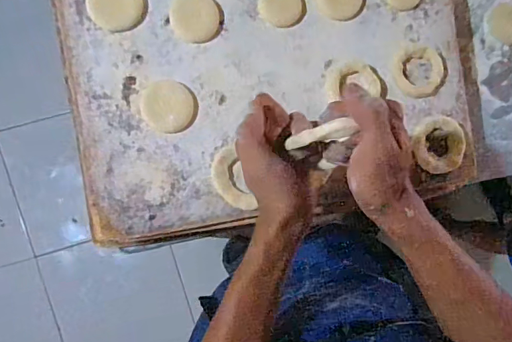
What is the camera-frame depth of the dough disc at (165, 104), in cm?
44.8
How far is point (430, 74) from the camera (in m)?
0.480
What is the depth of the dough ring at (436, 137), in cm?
48.2
